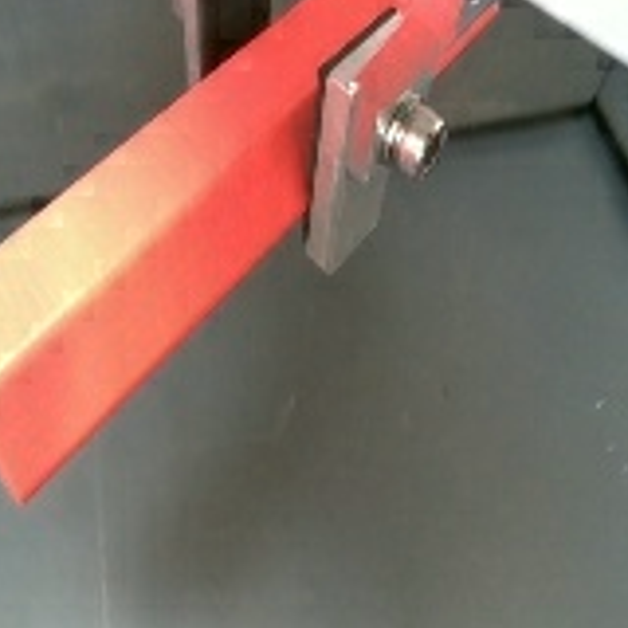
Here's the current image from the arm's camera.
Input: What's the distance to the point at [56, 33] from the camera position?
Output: 24.8 cm
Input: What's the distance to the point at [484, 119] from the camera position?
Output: 30.4 cm
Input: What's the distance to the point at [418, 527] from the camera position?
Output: 22.7 cm
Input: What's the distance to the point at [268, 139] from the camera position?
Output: 12.9 cm
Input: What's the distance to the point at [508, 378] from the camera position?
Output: 25.6 cm
